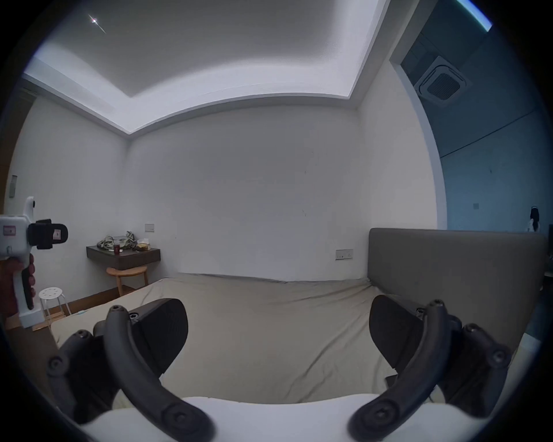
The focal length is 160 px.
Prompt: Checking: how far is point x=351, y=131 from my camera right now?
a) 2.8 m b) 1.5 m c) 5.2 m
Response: b

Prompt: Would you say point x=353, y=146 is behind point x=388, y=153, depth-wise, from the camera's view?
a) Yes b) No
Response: a

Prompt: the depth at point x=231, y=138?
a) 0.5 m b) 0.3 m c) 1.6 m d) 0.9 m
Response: c

